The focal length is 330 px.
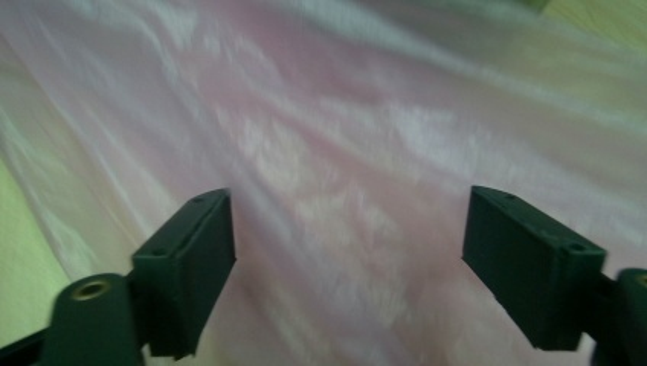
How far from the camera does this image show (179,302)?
0.06 meters

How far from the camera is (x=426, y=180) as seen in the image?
0.17m

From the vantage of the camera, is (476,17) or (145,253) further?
(476,17)

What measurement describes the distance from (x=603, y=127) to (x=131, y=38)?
260mm

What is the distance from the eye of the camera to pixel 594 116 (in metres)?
0.18

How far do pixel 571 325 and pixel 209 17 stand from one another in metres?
0.21

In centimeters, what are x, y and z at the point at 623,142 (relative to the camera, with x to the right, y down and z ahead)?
(15.7, -2.1, 17.2)

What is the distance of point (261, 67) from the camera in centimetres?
18.4

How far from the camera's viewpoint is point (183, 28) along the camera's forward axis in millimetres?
186

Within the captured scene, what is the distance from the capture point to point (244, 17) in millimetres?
191

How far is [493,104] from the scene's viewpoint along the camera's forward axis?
181mm

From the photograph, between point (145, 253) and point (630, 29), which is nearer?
point (145, 253)

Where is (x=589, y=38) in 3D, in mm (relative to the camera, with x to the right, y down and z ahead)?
(172, -93, 212)

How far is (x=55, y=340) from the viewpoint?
1.84 inches

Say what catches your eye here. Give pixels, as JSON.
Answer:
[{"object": "pink film", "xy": [344, 153]}]

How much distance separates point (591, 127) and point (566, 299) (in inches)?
5.84

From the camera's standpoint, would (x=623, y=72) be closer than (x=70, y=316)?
No

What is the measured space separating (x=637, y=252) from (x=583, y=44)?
0.14 meters
